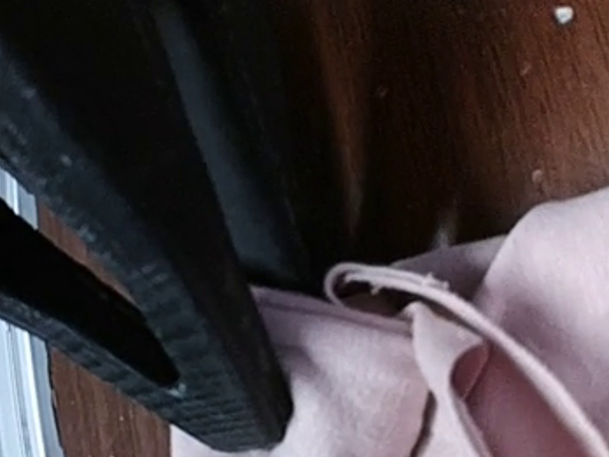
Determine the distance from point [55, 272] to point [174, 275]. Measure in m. My estimate is 0.029 m.
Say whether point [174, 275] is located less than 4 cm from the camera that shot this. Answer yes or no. no
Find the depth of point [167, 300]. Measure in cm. Around 6.3 cm.
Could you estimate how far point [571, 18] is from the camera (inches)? That's 3.1 in.
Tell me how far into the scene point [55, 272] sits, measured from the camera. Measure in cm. Estimated at 7.9 cm.
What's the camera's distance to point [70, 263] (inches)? It's roughly 3.2 in from the lens.
